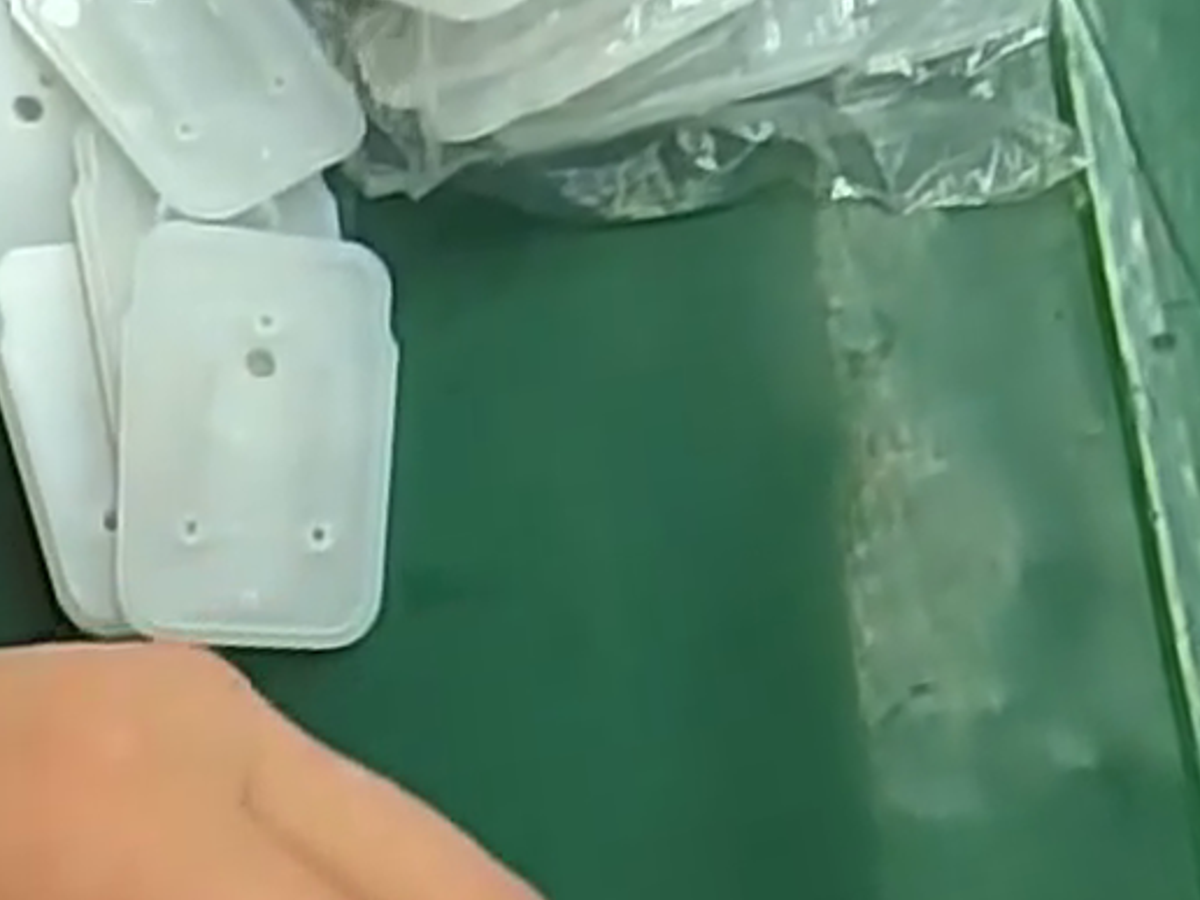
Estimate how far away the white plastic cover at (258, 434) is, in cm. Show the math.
Opposite edges: (269, 231), (239, 648)
True size ≈ 6.9 cm
Apparent size = √((269 − 239)² + (648 − 231)²) = 418 px
Focal length ≈ 1740 px
Distance from the camera = focal length × true size ÷ apparent size = 1740 × 6.9 ÷ 418 = 28.7 cm
